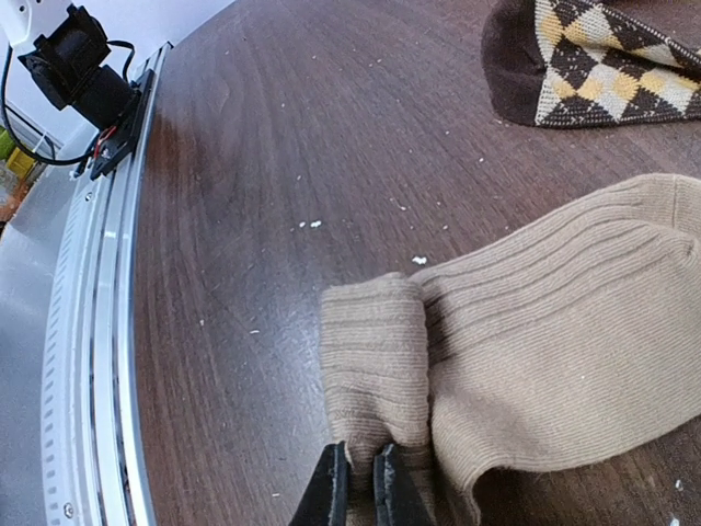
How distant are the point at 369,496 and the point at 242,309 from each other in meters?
0.097

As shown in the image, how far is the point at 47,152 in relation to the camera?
0.493m

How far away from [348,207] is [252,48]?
234 mm

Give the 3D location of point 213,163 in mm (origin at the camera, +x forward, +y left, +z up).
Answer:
(218, 90, 61)

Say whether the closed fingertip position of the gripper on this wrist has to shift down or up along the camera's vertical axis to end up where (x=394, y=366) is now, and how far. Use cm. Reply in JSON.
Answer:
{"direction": "up", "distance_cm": 2.7}

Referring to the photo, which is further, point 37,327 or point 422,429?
point 37,327

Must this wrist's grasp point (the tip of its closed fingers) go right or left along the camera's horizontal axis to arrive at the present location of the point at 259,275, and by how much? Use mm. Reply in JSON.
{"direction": "left", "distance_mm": 44}

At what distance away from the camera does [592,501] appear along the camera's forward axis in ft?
0.237

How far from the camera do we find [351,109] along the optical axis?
0.600 ft

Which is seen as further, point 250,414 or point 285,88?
point 285,88

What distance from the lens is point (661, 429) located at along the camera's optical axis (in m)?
0.067

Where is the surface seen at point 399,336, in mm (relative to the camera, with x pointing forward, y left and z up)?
(97, -12, -20)

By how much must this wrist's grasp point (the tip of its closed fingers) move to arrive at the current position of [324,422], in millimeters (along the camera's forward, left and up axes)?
(24, 12, 0)

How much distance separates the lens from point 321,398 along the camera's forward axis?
12.0cm

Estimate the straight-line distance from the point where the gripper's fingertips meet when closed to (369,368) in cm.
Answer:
2.6

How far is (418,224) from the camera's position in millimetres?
135

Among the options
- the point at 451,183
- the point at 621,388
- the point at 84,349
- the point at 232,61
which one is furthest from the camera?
the point at 232,61

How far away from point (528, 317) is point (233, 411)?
4.41 inches

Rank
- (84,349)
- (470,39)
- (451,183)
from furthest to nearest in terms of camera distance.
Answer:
(84,349) → (470,39) → (451,183)

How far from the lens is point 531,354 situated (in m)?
0.094

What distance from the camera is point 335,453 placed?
84mm

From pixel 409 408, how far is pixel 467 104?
12.9 cm

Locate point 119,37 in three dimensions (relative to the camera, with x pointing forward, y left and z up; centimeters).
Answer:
(44.7, 38.7, 36.5)

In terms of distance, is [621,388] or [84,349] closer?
[621,388]

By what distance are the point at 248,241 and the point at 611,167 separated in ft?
0.518

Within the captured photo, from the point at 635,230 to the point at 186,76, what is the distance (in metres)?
0.407

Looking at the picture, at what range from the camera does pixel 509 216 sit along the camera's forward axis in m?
0.121
